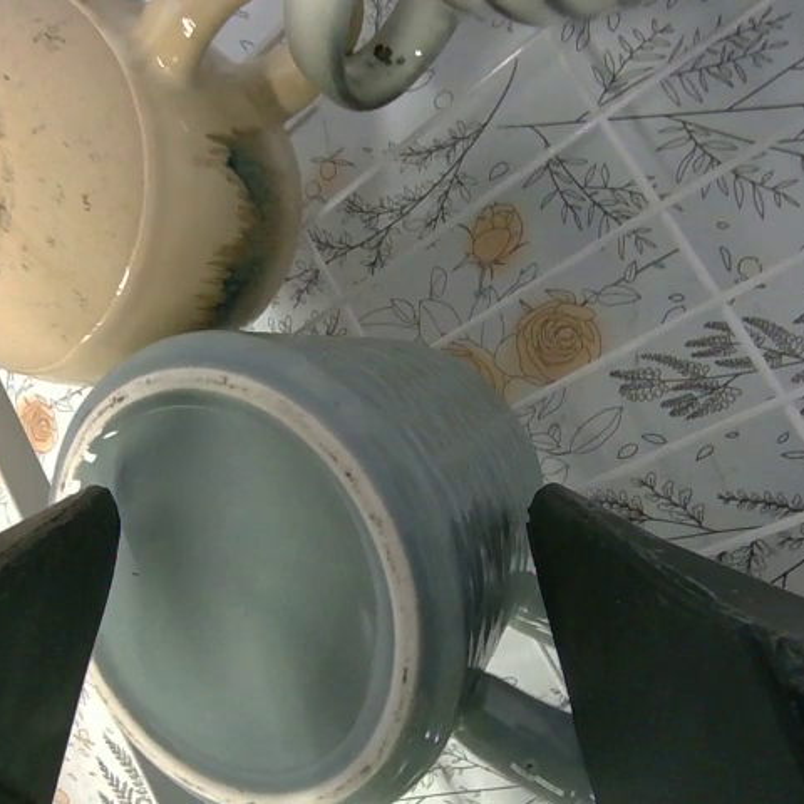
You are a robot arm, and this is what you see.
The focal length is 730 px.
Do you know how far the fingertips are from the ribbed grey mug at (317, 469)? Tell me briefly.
approx 26mm
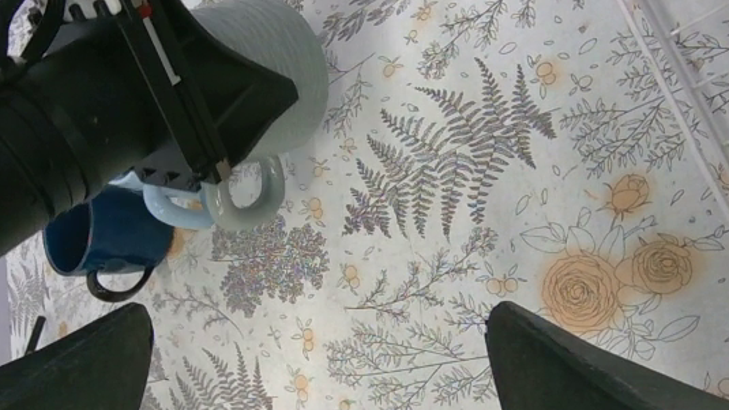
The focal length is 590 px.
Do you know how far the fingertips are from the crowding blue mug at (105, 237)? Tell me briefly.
approx 389mm
